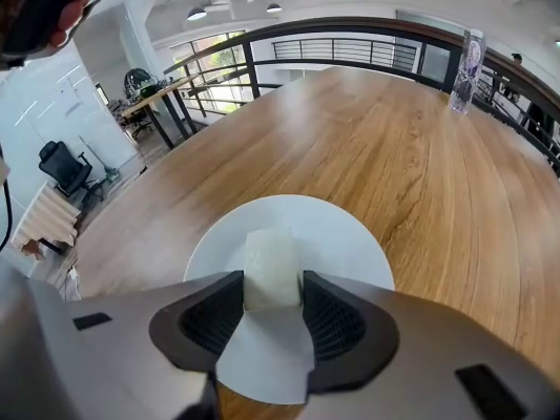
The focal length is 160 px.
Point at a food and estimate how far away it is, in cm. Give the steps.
Position in the image: (272, 260)
Opposite edges: (243, 270), (298, 268)
Span in the image = √((298 - 243)² + (270 - 268)²) = 55 px
Real span ≈ 3.5 cm
Depth = focal length × real span / span in the image = 160 × 3.5 / 55 = 10.2 cm
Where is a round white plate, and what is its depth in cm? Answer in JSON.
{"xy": [335, 245], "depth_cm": 11.1}
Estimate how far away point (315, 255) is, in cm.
11.1
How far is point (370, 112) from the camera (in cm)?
24.4
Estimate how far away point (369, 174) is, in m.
0.157
